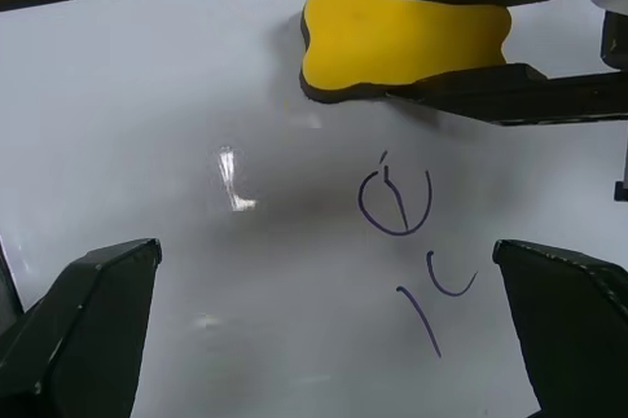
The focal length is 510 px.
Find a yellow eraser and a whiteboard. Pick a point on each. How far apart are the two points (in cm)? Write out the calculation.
Yellow eraser: pixel (373, 43), depth ≈ 16.7 cm
Whiteboard: pixel (137, 113), depth ≈ 16.2 cm
Gap across the image ≈ 7.9 cm
Depth gap = 16.7 - 16.2 = 0.5 cm
Total distance = √(gap across the image² + depth gap²) = √(7.9² + 0.5²) = 7.9 cm
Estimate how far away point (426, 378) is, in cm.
19.3
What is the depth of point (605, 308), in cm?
7.1
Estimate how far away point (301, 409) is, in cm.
17.5
